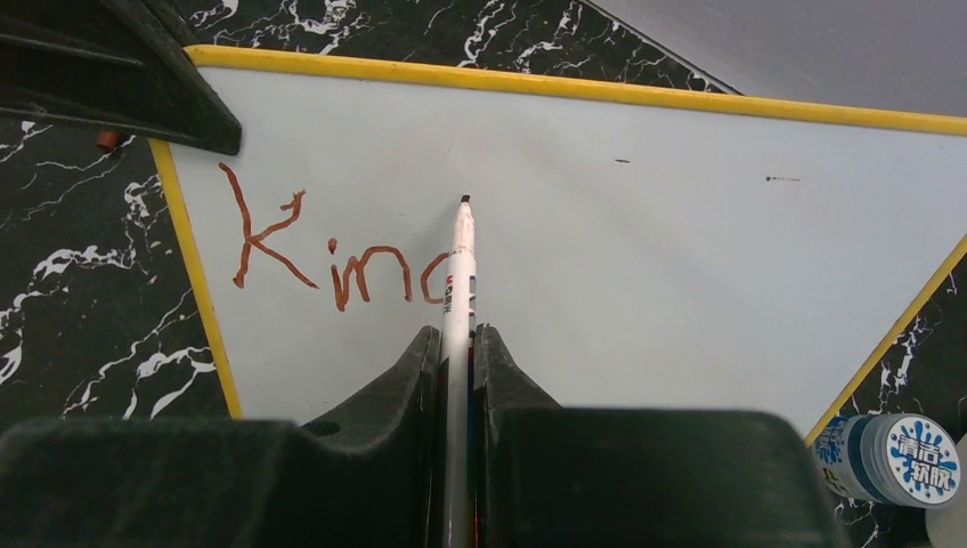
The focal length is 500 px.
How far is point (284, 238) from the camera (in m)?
0.20
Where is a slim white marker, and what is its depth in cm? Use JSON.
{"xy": [461, 265], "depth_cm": 15.9}
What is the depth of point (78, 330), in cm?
34.7
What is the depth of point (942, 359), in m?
0.46
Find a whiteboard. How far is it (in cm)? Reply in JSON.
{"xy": [713, 246], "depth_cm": 22.0}
